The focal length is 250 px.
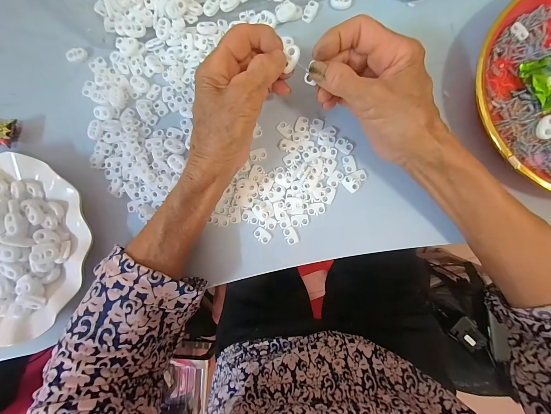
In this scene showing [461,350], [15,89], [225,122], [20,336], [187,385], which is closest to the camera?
[225,122]

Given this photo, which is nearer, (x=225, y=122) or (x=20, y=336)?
(x=225, y=122)

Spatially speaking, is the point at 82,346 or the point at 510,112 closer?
the point at 82,346

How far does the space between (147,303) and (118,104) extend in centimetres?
21.3

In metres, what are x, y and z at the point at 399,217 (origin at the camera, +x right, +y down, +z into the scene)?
(0.128, 0.011, 0.258)

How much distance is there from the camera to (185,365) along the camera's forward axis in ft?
2.591

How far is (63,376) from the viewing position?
0.193 meters

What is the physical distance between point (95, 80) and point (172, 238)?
213 millimetres

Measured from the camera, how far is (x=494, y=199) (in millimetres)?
197

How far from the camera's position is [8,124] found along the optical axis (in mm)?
265

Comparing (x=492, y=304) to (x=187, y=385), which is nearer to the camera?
(x=492, y=304)

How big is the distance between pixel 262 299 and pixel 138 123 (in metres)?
0.318

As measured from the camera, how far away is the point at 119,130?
27.0cm

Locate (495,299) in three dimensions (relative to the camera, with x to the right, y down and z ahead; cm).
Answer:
(22.5, 9.4, 25.6)

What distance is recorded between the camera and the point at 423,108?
0.179 metres

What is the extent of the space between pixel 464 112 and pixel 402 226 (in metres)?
0.133

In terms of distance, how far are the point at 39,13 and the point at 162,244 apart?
1.045ft

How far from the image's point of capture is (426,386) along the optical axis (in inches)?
11.46

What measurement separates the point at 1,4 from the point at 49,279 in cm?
32.5

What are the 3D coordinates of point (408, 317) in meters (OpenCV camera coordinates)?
(0.230, 0.190, 0.432)

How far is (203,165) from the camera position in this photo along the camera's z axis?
199 mm

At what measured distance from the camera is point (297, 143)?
26.7 centimetres

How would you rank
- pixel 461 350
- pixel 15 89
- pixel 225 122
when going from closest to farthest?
pixel 225 122 → pixel 15 89 → pixel 461 350
